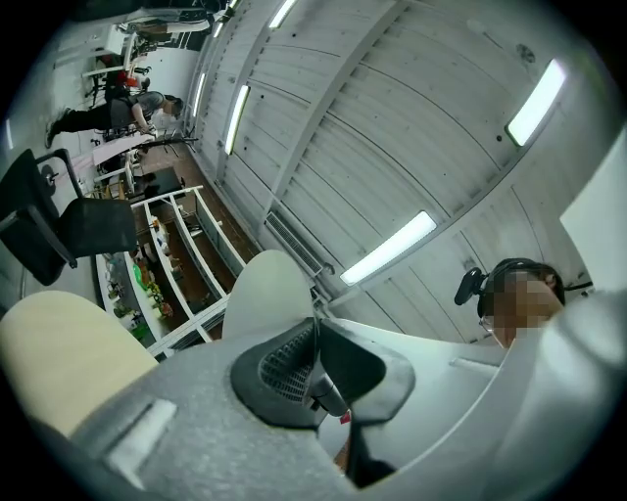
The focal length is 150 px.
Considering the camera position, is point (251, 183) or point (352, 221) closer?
point (352, 221)

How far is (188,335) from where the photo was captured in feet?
3.98

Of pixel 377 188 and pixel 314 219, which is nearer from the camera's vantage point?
pixel 377 188

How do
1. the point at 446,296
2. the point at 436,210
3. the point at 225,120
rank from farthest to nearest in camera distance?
the point at 225,120 → the point at 446,296 → the point at 436,210

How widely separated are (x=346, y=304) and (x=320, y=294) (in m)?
0.49

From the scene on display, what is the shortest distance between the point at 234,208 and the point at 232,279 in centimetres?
155.9

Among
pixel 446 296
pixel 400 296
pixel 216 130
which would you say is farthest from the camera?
pixel 216 130

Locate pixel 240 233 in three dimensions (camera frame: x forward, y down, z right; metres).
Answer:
(2.676, -0.264, -1.418)

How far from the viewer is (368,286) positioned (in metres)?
1.76

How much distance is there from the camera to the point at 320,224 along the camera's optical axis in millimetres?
2090

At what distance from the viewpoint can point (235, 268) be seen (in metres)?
1.99

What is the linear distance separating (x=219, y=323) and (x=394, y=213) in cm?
252.0

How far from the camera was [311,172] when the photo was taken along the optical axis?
1853 mm

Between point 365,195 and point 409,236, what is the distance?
69.4 cm

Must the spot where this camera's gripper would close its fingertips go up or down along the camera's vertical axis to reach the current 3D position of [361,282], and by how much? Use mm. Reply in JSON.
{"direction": "down", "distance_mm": 411}

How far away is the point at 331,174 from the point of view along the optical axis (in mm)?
1710

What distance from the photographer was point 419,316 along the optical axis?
1669 millimetres

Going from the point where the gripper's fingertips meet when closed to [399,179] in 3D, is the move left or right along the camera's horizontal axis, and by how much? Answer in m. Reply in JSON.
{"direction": "right", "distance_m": 0.852}

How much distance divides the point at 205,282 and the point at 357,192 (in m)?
2.40

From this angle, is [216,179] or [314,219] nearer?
[314,219]

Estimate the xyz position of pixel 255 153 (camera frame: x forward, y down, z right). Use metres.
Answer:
(2.299, -1.691, -1.058)

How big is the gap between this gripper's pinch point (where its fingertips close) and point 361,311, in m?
2.48

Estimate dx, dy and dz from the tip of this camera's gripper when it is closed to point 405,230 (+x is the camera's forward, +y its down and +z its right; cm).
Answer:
(103.4, -19.5, 76.6)

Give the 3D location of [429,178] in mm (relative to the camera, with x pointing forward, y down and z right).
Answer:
(1130, -656, 1101)

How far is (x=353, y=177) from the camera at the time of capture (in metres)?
1.58

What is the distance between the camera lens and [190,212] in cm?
227.7

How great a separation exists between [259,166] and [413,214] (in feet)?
8.23
